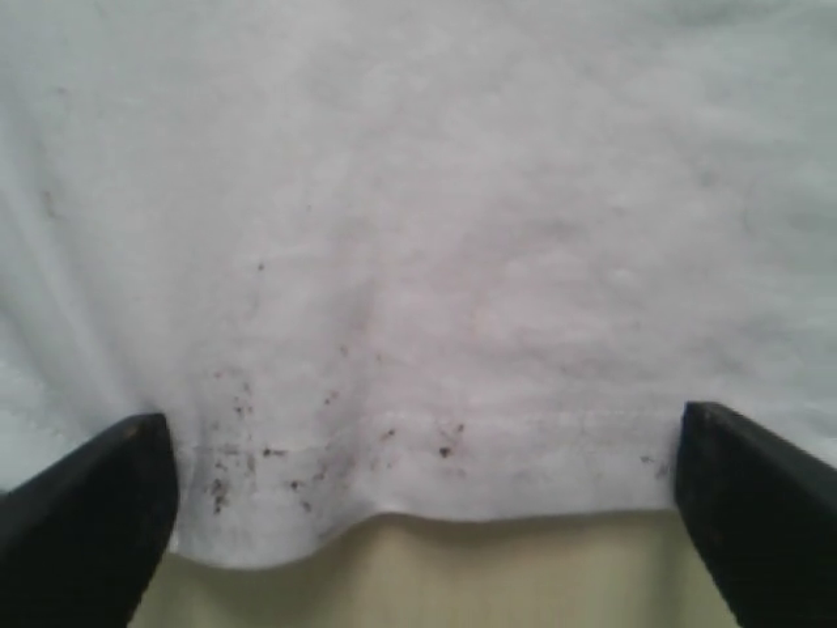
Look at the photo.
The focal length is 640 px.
- What advance is still needed to bring the fingertips level with the white T-shirt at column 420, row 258? (in meters)
- The approach depth from the fingertips to the white T-shirt is about 0.017 meters.
- Operator question: how far should I jog the arm left/right and up/down to center on the white T-shirt? (in meters)
- The end effector points straight at the white T-shirt after shifting 0.001 meters left and 0.033 meters up.
